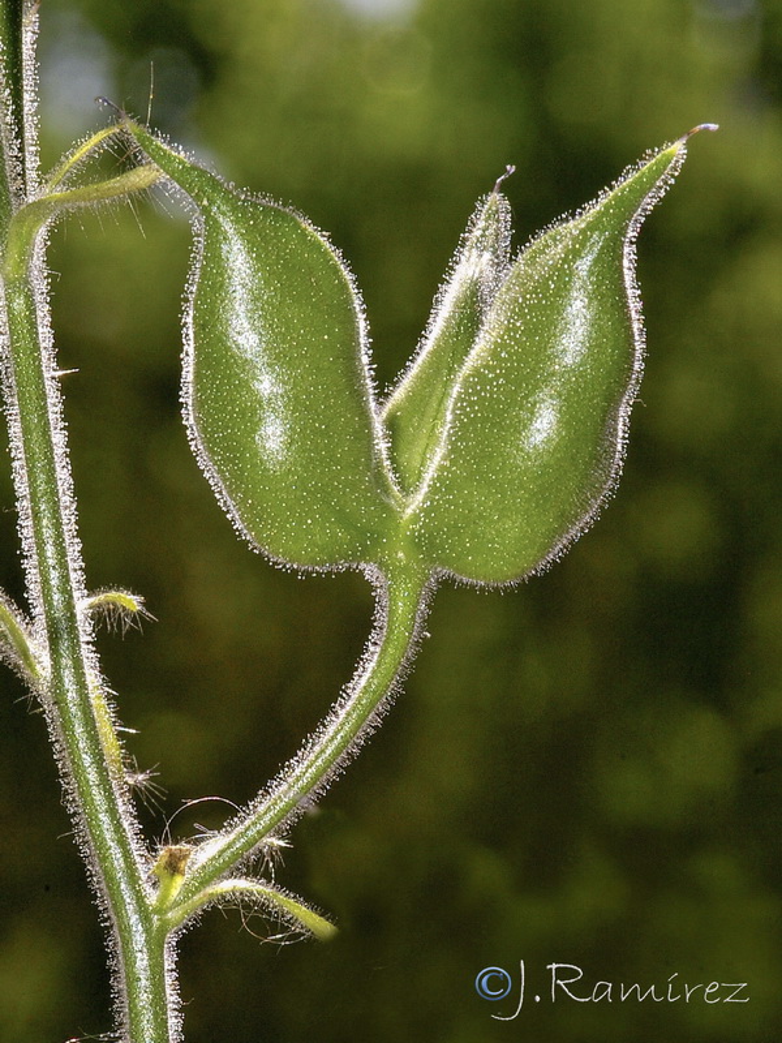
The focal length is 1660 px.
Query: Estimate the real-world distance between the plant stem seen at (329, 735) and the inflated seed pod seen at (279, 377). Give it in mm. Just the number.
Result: 14
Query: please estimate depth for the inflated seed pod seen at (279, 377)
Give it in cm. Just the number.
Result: 6.0
